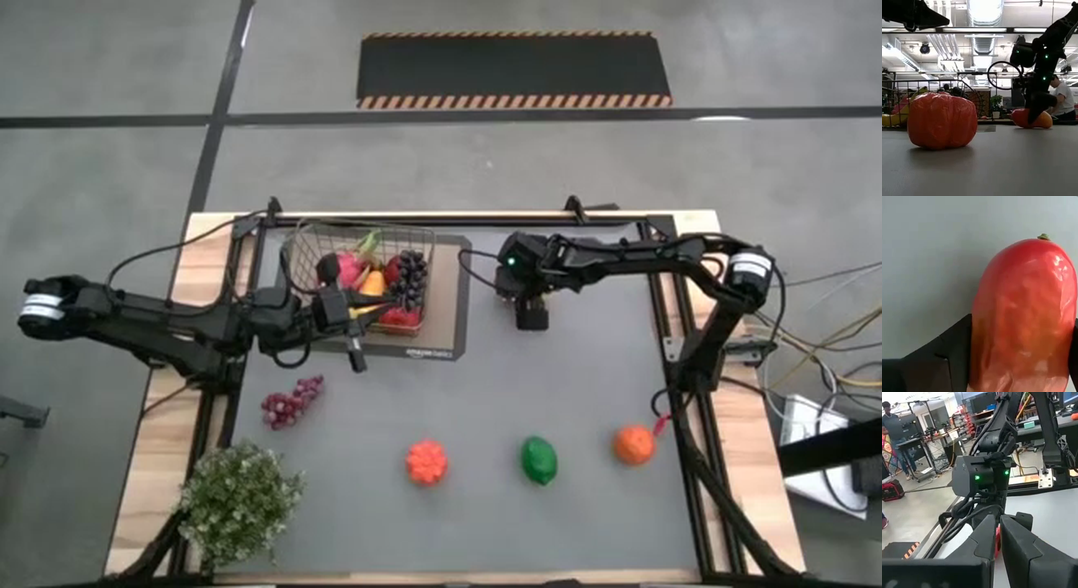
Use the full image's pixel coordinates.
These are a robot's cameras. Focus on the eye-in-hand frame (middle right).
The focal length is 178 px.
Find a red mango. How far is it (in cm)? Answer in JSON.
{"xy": [1024, 312], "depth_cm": 7.4}
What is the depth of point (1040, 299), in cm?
7.5
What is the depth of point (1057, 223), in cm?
14.0
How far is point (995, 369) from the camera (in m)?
0.075
